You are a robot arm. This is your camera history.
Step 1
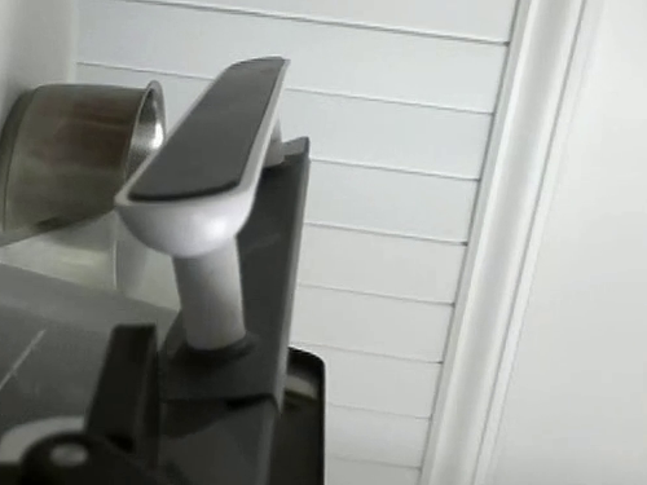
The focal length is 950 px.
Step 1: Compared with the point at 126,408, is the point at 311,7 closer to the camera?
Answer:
No
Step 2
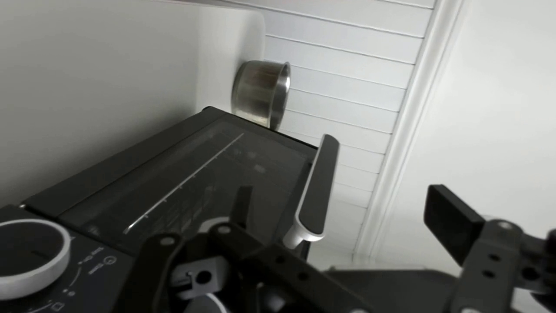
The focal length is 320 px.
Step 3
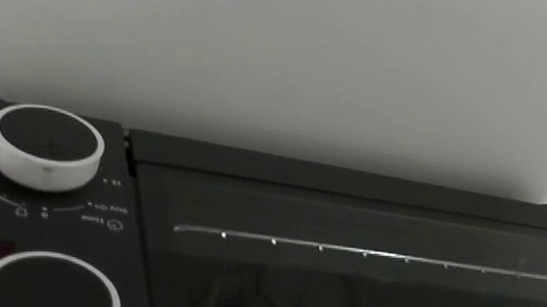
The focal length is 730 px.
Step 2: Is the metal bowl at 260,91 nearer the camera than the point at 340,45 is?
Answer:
Yes
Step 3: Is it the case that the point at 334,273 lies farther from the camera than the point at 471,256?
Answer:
No
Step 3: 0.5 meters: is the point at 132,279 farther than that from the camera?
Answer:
No
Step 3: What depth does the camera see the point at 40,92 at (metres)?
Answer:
The camera is 0.36 meters from the point at 40,92.
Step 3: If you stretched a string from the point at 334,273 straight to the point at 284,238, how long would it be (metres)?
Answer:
0.03 meters
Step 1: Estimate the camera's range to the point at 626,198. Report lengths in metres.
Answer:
The depth is 1.18 meters.
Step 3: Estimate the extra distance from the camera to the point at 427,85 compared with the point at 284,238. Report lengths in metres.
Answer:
Around 0.08 meters deeper.
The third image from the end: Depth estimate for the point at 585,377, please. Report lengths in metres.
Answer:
That's 1.28 meters.
